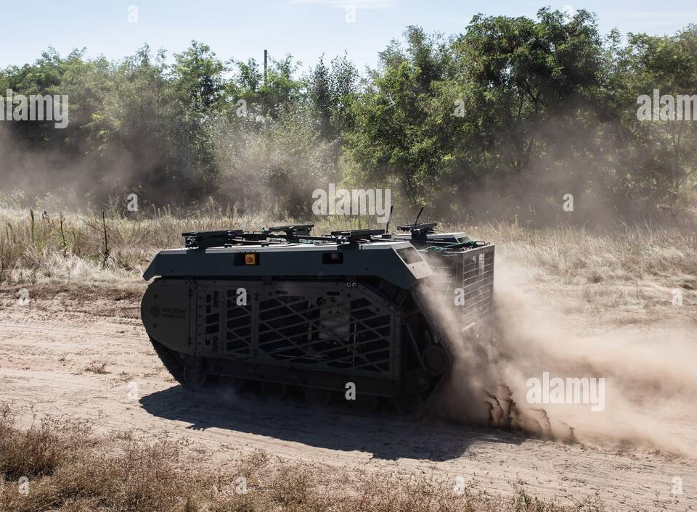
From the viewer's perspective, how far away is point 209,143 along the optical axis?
33.9 meters

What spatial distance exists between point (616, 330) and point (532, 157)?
46.6 ft

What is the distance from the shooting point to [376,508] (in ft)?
16.1

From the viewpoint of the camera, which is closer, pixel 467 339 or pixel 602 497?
pixel 602 497

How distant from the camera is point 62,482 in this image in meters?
5.25

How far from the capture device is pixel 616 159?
2356 centimetres

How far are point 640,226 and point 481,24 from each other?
835 cm

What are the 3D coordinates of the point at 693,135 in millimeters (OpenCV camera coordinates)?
(12869, -4507, 27122)

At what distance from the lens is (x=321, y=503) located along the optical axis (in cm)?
503

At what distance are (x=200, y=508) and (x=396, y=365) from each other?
239cm

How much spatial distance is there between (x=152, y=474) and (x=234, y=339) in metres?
2.26

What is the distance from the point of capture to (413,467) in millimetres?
5860

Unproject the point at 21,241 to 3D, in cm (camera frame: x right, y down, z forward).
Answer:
(-699, -30, 1567)

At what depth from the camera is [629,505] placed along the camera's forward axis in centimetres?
508

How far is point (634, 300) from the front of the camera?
1139 centimetres

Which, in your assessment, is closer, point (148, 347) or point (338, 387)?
point (338, 387)

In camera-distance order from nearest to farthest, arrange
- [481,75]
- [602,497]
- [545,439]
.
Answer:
[602,497] → [545,439] → [481,75]

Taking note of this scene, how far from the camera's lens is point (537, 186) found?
77.3ft

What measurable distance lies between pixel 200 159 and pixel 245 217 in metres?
12.3

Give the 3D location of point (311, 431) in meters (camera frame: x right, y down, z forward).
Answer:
(-0.34, 1.61, 6.78)

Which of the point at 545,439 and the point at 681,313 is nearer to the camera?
the point at 545,439

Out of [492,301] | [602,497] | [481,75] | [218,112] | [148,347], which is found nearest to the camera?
[602,497]

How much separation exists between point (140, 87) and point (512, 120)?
59.4 ft
